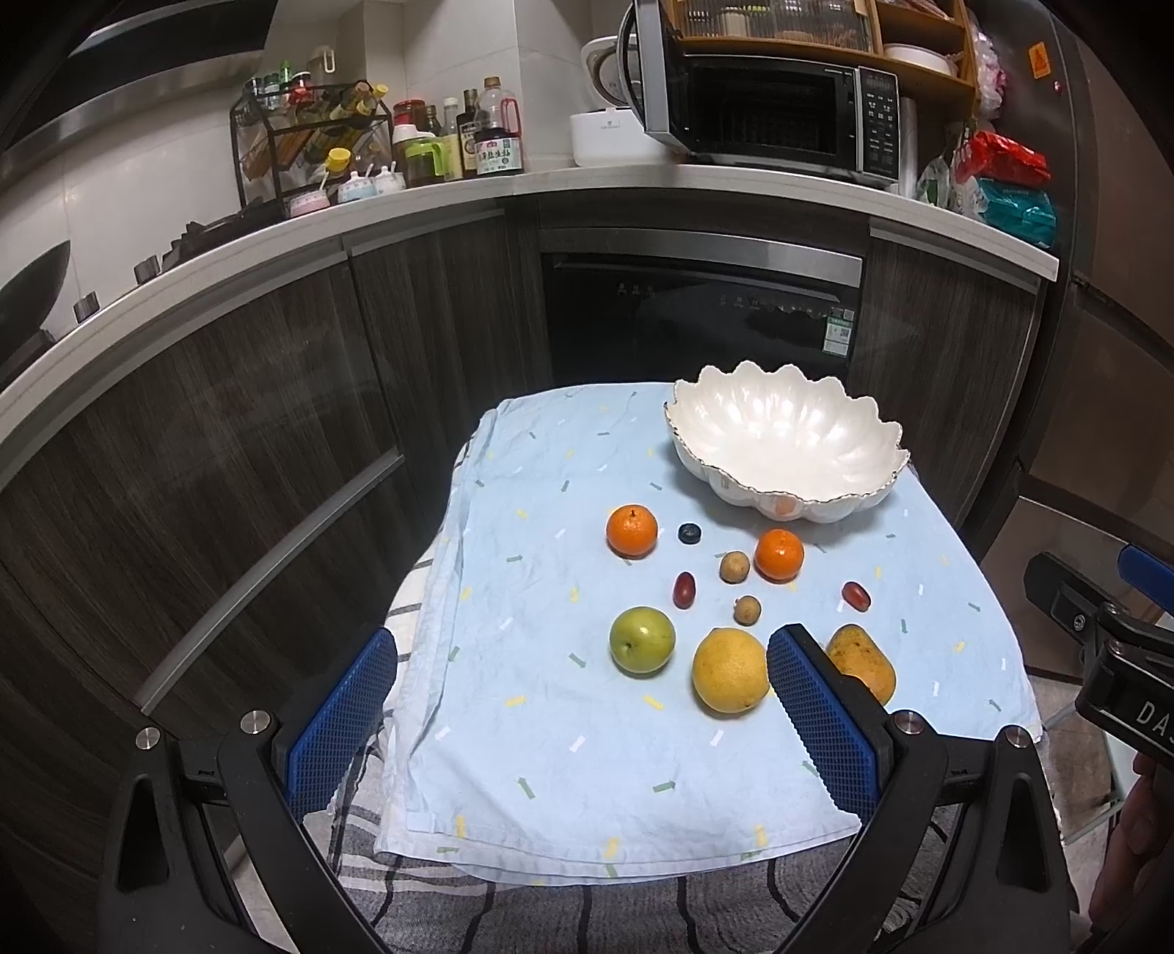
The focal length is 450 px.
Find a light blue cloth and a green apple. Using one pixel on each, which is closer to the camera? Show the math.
Light blue cloth: at (532, 759), depth ≈ 26.6 cm
Green apple: at (642, 641), depth ≈ 29.5 cm
Compare the depths: 26.6 < 29.5
Closer: light blue cloth
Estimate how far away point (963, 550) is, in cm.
35.5
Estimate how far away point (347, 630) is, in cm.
66.2
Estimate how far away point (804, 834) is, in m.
0.204
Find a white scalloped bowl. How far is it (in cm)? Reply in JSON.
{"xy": [780, 442], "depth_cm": 52.7}
